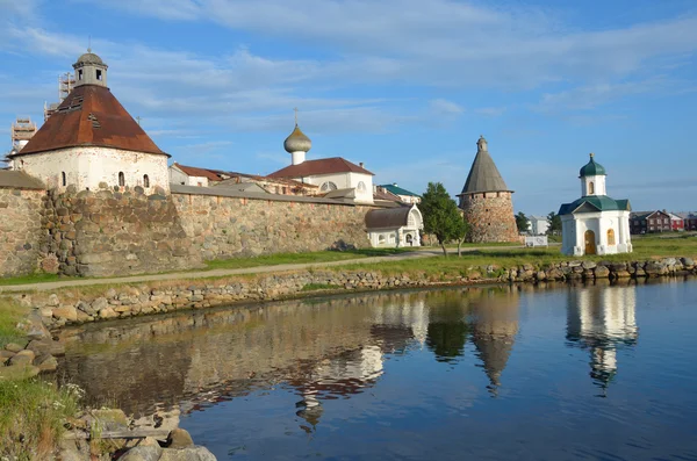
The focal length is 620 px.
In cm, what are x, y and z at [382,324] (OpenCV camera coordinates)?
(102, 280, 1831)

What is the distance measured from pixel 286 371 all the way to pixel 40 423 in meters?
6.08

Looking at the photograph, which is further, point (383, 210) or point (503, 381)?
point (383, 210)

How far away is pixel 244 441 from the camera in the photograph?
872cm

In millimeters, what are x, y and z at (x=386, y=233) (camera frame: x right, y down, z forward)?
(2748, 254, 44812)

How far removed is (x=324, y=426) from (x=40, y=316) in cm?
1207

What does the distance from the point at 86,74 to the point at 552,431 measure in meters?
26.4

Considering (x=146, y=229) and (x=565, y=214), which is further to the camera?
(x=565, y=214)

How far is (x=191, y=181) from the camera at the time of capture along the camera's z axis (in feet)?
143

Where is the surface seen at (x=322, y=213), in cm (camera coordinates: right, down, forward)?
(-170, -114, 4016)

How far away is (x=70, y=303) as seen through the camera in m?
20.0

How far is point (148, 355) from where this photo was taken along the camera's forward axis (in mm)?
14547

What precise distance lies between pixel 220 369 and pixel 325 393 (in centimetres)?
304

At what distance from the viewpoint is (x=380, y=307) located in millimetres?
22438

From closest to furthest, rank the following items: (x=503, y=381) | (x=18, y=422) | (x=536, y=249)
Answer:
(x=18, y=422) → (x=503, y=381) → (x=536, y=249)

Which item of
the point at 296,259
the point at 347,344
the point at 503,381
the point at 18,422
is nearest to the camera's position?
the point at 18,422

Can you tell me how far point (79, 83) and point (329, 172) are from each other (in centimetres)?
2556

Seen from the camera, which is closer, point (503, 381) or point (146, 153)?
point (503, 381)

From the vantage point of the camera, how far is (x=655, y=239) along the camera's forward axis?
50406 mm

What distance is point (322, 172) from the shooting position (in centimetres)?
5191

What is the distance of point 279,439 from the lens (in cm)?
882

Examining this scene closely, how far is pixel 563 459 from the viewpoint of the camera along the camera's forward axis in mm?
7777

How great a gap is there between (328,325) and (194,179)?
28547 mm
